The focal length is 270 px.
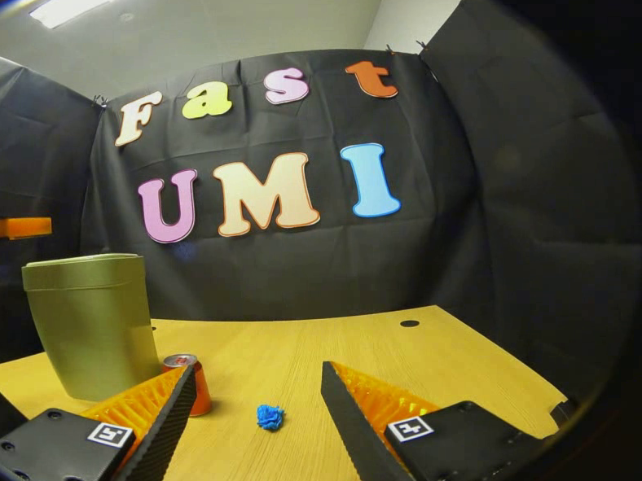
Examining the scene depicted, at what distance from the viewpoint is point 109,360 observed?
266 millimetres

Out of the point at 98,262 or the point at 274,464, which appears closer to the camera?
the point at 274,464

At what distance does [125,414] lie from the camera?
61 millimetres

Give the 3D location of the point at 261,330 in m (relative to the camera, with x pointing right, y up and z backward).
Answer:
(-0.167, -0.303, -0.740)

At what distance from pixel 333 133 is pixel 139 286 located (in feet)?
2.860

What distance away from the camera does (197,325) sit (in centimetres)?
82.1

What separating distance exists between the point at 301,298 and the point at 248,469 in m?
0.690

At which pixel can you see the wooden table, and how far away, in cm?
(305, 343), 62.4 cm

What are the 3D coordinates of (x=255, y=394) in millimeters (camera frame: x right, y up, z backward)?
(-95, -291, -371)

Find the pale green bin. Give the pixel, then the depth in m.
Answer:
[93, 330], 0.259 m

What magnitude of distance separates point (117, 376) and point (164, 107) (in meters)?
1.337

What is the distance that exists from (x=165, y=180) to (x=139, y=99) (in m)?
0.683

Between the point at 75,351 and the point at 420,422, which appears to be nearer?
the point at 420,422

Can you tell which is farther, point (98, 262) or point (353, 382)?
point (98, 262)

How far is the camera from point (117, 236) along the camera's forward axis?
94.0 centimetres

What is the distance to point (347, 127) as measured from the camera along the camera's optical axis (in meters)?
0.950

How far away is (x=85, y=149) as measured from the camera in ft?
2.738

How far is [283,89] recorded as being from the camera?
1.001 m

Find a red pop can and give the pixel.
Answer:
[202,391]

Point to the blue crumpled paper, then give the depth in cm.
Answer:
[270,417], 28.0 cm

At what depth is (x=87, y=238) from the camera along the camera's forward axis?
0.832 metres
